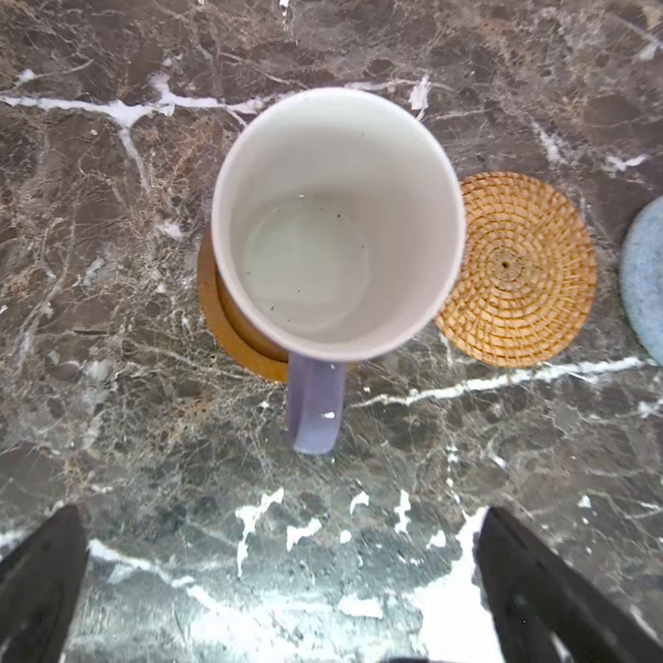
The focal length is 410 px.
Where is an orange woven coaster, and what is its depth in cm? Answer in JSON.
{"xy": [515, 312], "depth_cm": 23.4}
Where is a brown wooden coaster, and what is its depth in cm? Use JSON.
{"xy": [259, 355], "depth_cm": 21.5}
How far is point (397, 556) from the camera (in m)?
0.221
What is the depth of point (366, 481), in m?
0.223
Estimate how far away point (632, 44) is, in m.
0.261
